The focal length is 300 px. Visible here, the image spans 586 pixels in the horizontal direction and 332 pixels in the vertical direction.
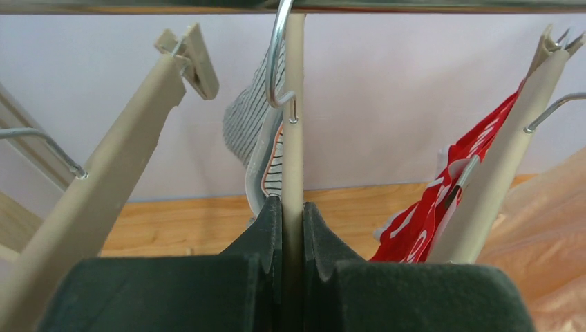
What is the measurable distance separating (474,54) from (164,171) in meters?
0.554

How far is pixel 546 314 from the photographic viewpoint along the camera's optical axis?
0.723 feet

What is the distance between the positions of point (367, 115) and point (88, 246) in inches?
17.66

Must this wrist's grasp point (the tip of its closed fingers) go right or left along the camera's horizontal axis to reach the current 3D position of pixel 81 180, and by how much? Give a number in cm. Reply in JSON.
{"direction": "left", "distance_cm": 9.1}

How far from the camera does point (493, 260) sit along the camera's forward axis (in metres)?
0.343

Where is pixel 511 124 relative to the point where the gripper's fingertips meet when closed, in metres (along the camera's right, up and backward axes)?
(0.118, 0.043, -0.012)

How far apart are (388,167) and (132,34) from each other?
0.524 meters

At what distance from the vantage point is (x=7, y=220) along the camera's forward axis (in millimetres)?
157

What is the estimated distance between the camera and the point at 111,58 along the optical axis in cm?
36.3

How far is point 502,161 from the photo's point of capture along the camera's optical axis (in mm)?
150

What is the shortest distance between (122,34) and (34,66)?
0.406ft

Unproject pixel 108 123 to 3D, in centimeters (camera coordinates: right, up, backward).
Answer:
(-28.7, 6.9, -44.8)

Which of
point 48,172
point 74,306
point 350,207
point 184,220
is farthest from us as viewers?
point 350,207

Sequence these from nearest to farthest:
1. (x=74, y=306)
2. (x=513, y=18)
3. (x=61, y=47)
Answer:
(x=74, y=306)
(x=61, y=47)
(x=513, y=18)

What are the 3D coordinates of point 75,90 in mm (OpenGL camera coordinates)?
(-297, 105, -393)

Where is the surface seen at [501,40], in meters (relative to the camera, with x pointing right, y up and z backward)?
(0.285, 0.180, -0.413)

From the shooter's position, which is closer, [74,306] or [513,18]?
[74,306]

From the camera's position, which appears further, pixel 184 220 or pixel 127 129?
pixel 184 220

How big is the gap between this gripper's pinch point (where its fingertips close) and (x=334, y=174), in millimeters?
509

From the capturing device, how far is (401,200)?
2.287 feet

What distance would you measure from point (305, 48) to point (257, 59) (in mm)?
64

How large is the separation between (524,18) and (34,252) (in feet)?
1.760

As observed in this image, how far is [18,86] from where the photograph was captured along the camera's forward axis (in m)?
0.378

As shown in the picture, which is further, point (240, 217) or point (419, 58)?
point (240, 217)

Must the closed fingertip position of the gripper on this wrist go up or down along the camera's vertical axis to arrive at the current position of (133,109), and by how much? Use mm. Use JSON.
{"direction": "up", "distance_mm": 47}

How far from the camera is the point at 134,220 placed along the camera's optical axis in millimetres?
614

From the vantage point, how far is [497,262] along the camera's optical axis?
1.099 ft
